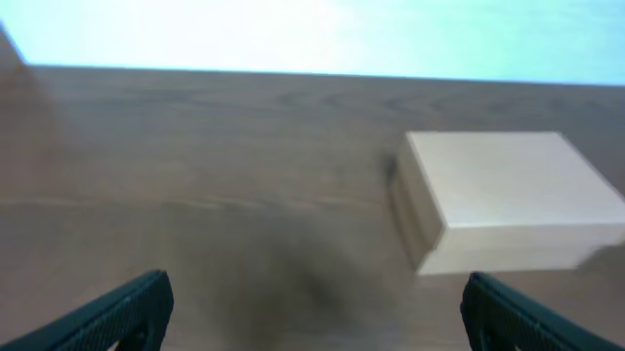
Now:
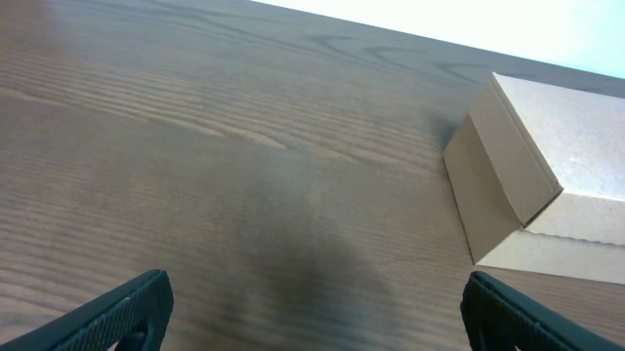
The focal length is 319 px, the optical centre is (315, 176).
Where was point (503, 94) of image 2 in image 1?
[416, 151]
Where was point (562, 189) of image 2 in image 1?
[446, 225]
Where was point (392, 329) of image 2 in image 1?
[356, 333]
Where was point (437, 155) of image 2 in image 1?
[384, 191]
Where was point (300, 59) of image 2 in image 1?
[271, 123]
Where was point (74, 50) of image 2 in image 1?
[92, 150]
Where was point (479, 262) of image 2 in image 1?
[420, 272]
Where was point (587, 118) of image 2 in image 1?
[475, 160]
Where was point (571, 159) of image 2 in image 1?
[456, 199]
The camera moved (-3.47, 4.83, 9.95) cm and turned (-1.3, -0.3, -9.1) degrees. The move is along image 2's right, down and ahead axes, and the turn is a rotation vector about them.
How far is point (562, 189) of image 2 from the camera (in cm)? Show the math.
In image 1: (446, 225)
Lens distortion: small
Corrected for the turn = (446, 225) rotated by (1.3, 0.3, 9.1) degrees = (439, 238)
Shift in x = 439 - 562 = -123 px
Pixels from centre = 439 - 315 = 124 px
Depth = (focal length × move right - pixels from centre × move ahead) / shift = (319 × (-3.47) - 124 × 9.95) / (-123) = (-1106.93 - 1233.8) / (-123) = -2340.73 / (-123) = 19.0 cm
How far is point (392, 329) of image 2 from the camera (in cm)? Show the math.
In image 1: (356, 333)
Lens distortion: small
Corrected for the turn = (356, 333) rotated by (1.3, 0.3, 9.1) degrees = (333, 329)
Shift in x = 333 - 392 = -59 px
Pixels from centre = 333 - 315 = 18 px
Depth = (focal length × move right - pixels from centre × move ahead) / shift = (319 × (-3.47) - 18 × 9.95) / (-59) = (-1106.93 - 179.1) / (-59) = -1286.03 / (-59) = 21.8 cm
